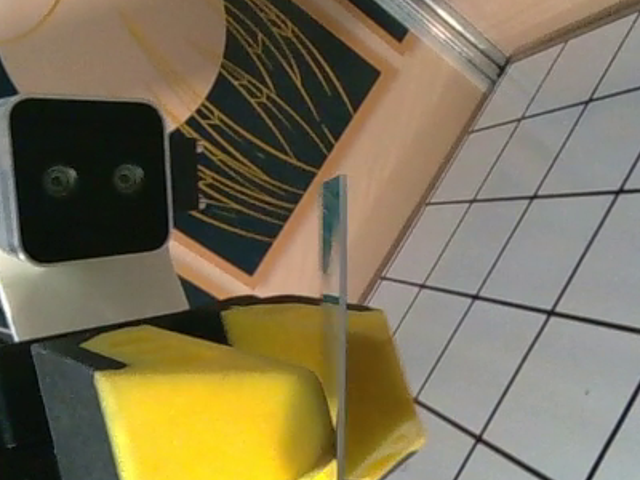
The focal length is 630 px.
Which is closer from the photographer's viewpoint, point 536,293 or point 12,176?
point 12,176

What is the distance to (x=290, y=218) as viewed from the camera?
78.4 cm

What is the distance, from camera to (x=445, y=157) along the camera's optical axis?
770 mm

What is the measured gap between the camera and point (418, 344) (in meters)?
0.564

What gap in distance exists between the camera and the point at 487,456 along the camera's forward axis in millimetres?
402

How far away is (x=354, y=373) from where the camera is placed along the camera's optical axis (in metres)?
0.117

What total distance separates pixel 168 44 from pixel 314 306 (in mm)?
656

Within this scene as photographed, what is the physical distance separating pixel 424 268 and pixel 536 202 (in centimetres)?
14.7

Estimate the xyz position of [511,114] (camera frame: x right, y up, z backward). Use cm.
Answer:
(20.3, 13.2, -67.9)

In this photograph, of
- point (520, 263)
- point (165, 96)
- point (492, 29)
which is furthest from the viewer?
point (492, 29)

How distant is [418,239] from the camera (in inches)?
27.53

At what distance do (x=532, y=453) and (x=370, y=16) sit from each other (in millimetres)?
601

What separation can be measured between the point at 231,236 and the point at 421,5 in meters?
0.369

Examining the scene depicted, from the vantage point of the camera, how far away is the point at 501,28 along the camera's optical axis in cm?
77.5

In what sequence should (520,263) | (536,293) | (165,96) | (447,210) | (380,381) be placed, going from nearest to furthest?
(380,381), (536,293), (520,263), (447,210), (165,96)

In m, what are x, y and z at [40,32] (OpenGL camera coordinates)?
(-0.302, 0.224, -0.700)

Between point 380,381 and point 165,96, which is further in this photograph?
point 165,96

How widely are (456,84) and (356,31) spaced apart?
0.496 ft

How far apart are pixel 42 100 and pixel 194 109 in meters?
0.604

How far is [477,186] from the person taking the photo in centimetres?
65.1

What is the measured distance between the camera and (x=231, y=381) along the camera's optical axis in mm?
99

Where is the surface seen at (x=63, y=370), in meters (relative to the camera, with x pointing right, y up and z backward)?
(-0.050, -0.025, -0.121)

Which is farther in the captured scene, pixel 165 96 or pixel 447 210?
pixel 165 96
